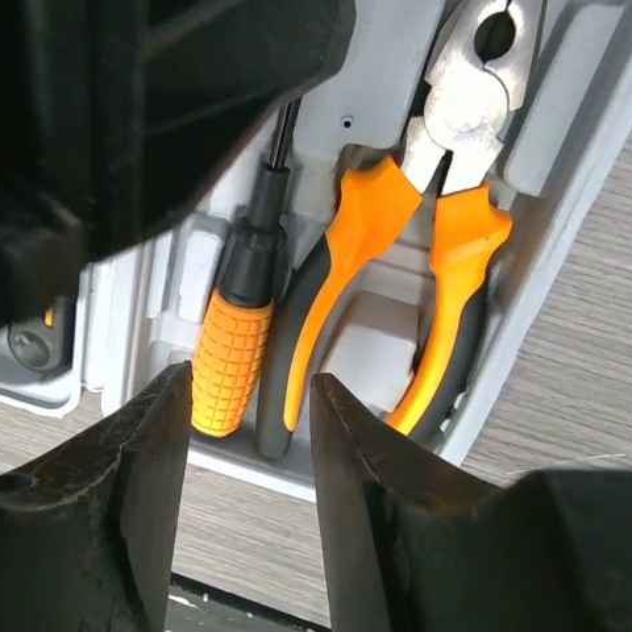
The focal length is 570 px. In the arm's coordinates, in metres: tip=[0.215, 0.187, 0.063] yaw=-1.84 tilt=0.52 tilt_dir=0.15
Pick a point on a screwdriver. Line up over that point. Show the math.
Screwdriver: pixel (238, 310)
Going straight down, the gripper lands at: (271, 336)
Error right in the image ≈ -0.010 m
Error up in the image ≈ 0.009 m
Image right, in the arm's axes = (cos(yaw), sin(yaw)) = (cos(-1.84), sin(-1.84)) = (-0.266, -0.964)
Image up, in the arm's axes = (-sin(yaw), cos(yaw)) = (0.964, -0.266)
Move = error right × image right + error up × image up = -0.010 × (-0.266, -0.964) + 0.009 × (0.964, -0.266) = (0.011, 0.007) m
Target = tip + move = (0.215, 0.187) + (0.011, 0.007) = (0.226, 0.194) m
Distance to move = √(0.011² + 0.007²) = 0.013 m
Lined up before the move (within 0.02 m)? 0.013 < 0.02, so yes
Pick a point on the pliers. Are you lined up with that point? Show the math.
Pliers: pixel (479, 66)
Going straight down, the gripper lands at: (271, 336)
Error right in the image ≈ 0.050 m
Error up in the image ≈ 0.076 m
Image right, in the arm's axes = (cos(yaw), sin(yaw)) = (cos(-1.84), sin(-1.84)) = (-0.266, -0.964)
Image up, in the arm's axes = (-sin(yaw), cos(yaw)) = (0.964, -0.266)
Move = error right × image right + error up × image up = 0.050 × (-0.266, -0.964) + 0.076 × (0.964, -0.266) = (0.060, -0.068) m
Target = tip + move = (0.215, 0.187) + (0.060, -0.068) = (0.275, 0.119) m
Distance to move = √(0.060² + (-0.068)²) = 0.091 m
Lined up (within 0.02 m)? 0.091 ≥ 0.02, so no
